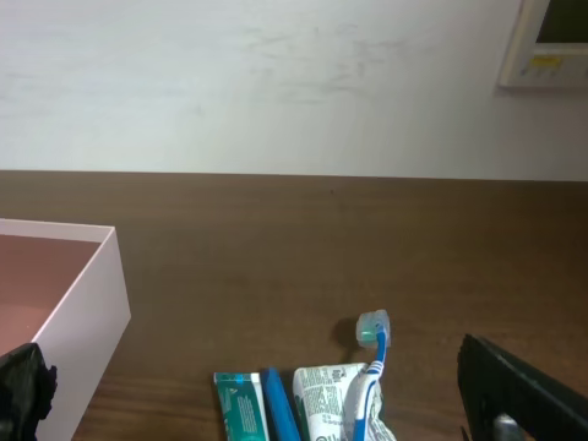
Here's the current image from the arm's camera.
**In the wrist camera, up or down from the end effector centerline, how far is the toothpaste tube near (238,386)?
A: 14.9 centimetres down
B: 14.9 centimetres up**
A

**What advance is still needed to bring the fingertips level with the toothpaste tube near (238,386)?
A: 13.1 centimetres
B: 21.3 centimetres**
A

